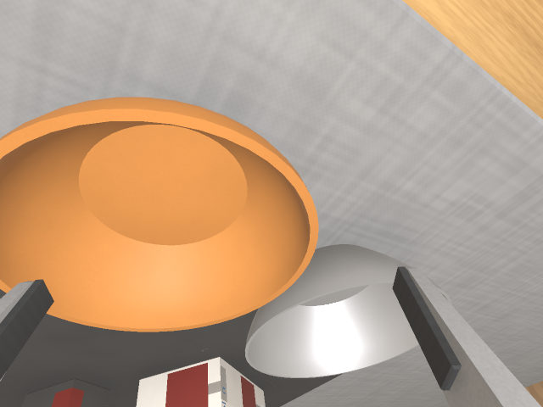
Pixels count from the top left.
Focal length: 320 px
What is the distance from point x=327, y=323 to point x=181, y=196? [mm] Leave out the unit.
159
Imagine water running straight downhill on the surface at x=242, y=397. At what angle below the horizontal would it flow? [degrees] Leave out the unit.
90
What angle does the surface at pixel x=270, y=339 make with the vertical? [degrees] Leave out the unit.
31
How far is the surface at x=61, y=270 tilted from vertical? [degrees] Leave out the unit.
29
